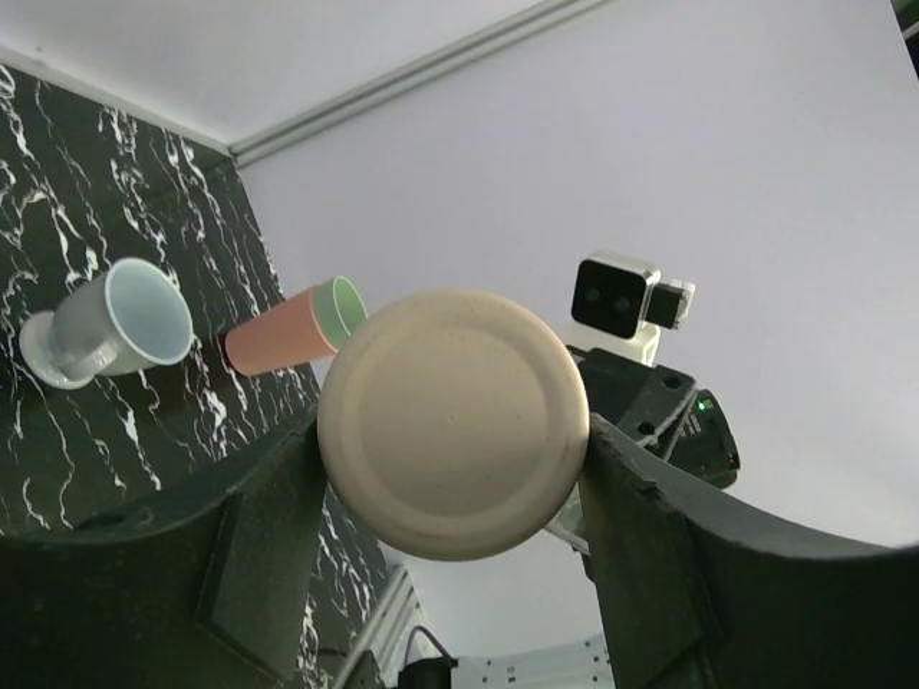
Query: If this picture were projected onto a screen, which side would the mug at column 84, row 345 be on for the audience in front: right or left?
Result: Left.
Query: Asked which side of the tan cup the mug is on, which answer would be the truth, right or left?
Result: Left.
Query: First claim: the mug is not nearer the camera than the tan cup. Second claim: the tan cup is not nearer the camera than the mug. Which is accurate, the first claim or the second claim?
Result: The second claim.
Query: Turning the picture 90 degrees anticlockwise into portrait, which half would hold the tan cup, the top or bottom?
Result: Bottom.
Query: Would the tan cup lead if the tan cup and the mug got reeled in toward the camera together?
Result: No.
